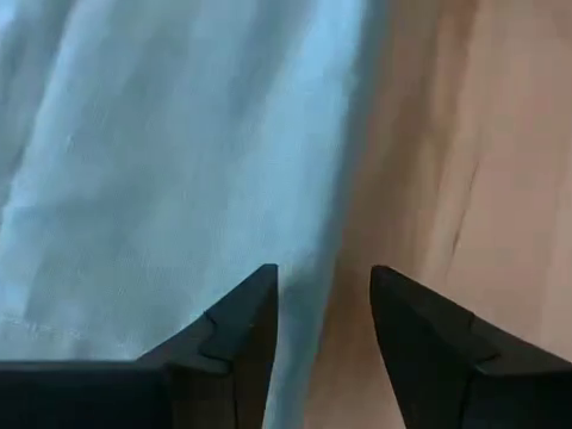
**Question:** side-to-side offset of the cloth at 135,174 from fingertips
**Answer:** 6.0 cm to the left

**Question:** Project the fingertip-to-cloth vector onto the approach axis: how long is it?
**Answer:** around 2.7 cm

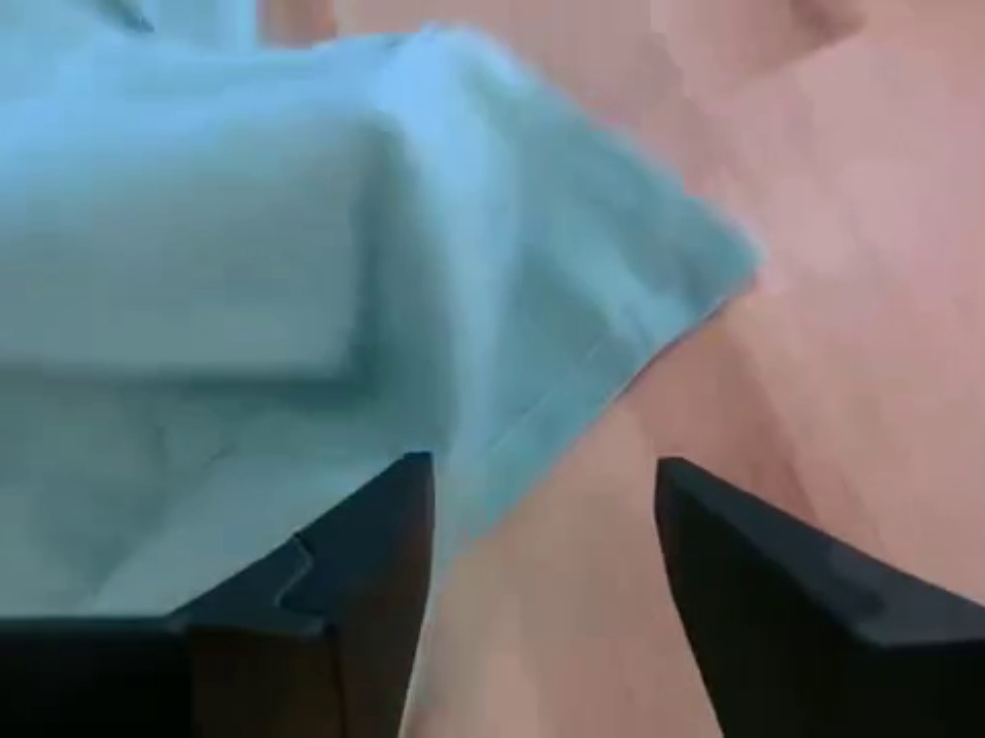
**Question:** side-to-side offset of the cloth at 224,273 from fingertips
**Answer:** 7.9 cm to the left

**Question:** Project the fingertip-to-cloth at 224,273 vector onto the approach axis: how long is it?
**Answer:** around 7.4 cm

